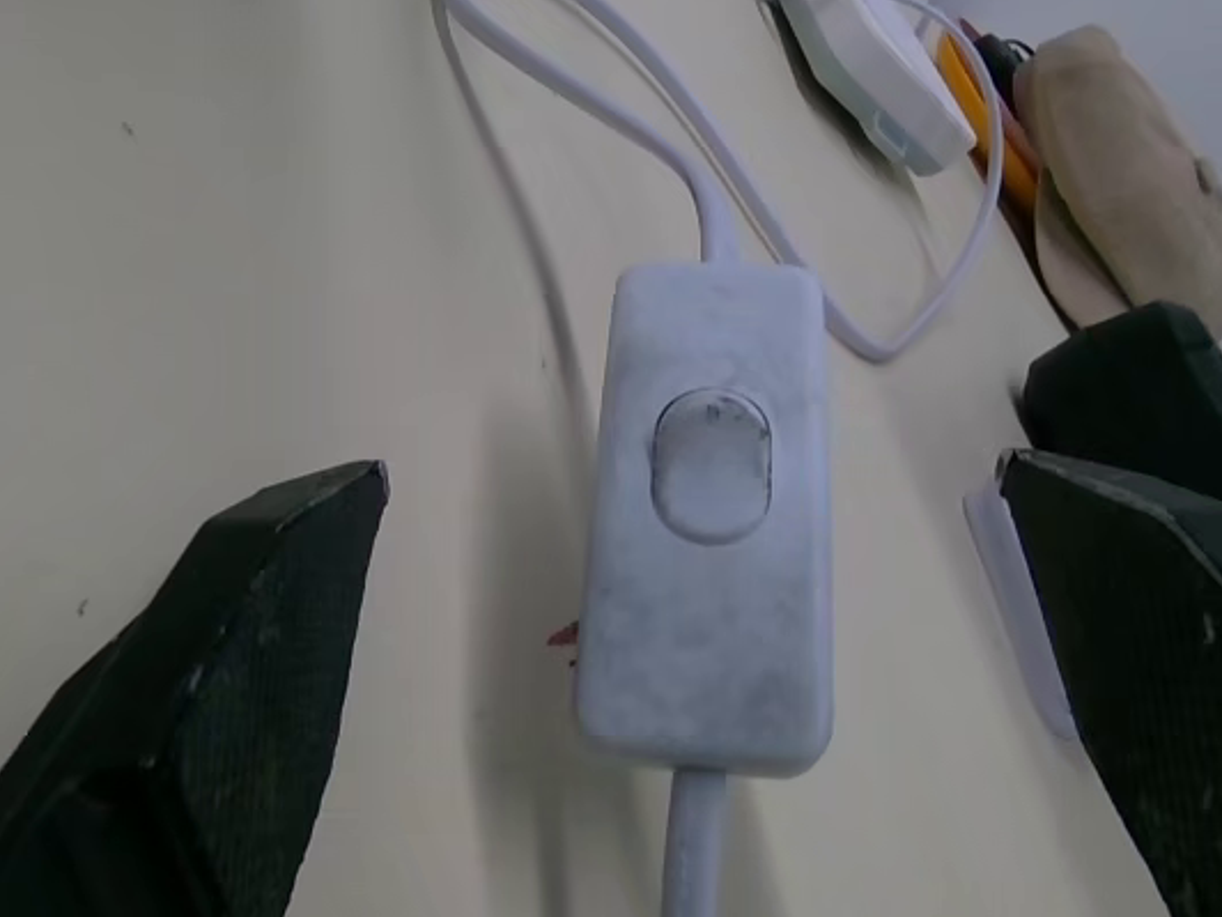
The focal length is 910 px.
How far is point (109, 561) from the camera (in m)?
0.09
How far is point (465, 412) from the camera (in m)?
0.14
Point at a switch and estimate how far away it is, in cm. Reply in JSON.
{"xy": [708, 520], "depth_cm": 9.6}
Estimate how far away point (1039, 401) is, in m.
0.33
